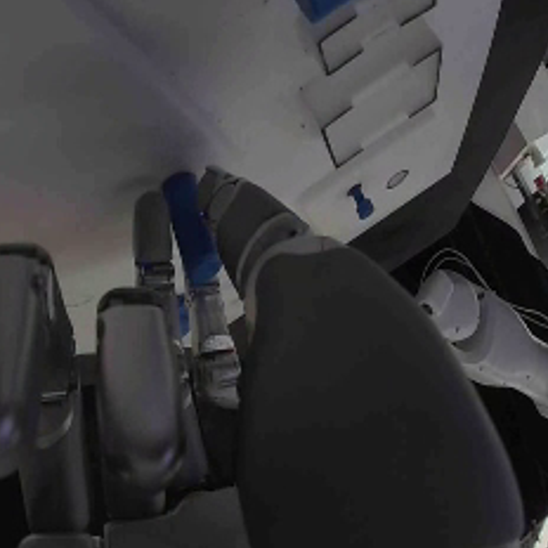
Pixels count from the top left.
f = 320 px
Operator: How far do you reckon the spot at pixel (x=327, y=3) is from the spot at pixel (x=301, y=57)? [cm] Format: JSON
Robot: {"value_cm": 5.5}
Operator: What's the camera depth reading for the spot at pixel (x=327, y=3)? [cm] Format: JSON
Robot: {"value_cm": 7.1}
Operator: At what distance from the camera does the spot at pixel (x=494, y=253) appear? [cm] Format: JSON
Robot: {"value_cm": 135.1}
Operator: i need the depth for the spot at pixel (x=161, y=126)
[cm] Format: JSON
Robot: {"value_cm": 10.5}
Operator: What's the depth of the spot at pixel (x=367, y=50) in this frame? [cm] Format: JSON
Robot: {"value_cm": 11.7}
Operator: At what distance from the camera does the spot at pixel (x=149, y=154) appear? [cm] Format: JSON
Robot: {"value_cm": 11.2}
